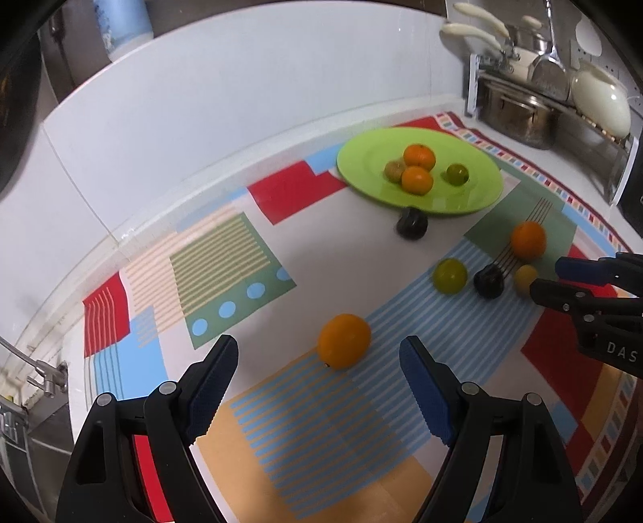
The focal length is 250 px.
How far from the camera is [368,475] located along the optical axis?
0.111 meters

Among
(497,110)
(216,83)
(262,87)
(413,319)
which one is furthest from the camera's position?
(497,110)

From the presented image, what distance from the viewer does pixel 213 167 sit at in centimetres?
26.4

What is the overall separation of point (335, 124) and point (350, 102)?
0.148ft

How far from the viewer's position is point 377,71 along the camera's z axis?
0.277 metres

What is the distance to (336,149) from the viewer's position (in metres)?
0.314

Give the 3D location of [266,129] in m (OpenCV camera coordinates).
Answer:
(-0.066, -0.180, 0.269)

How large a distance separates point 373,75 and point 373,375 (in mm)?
392

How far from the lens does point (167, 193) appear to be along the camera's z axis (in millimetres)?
249

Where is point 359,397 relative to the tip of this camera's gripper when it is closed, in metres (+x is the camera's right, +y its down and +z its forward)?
(0.026, 0.046, 0.014)

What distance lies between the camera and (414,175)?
229 mm

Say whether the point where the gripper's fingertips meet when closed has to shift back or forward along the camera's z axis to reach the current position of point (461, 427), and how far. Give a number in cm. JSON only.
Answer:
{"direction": "back", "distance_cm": 7.8}

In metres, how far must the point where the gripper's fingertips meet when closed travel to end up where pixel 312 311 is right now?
0.059

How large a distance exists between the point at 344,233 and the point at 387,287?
0.072 metres

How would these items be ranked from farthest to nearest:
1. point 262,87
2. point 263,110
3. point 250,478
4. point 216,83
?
point 263,110 > point 262,87 > point 216,83 > point 250,478

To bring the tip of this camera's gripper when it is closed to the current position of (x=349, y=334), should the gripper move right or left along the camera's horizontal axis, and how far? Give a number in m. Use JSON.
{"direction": "right", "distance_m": 0.019}

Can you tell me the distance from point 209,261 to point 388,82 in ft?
1.234

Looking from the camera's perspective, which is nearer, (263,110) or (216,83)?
(216,83)

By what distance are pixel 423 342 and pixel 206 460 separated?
0.180 metres

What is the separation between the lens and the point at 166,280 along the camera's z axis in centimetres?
23.8

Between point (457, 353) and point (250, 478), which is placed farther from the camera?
point (457, 353)

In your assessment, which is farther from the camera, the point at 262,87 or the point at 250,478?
the point at 262,87

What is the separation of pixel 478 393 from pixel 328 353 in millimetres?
94

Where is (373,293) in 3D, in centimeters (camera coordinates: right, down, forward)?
(4.3, 1.6, 19.1)

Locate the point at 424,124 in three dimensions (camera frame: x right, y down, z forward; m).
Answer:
(0.186, -0.260, 0.349)

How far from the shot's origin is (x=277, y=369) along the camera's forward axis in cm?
16.5

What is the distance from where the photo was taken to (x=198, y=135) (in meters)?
0.227
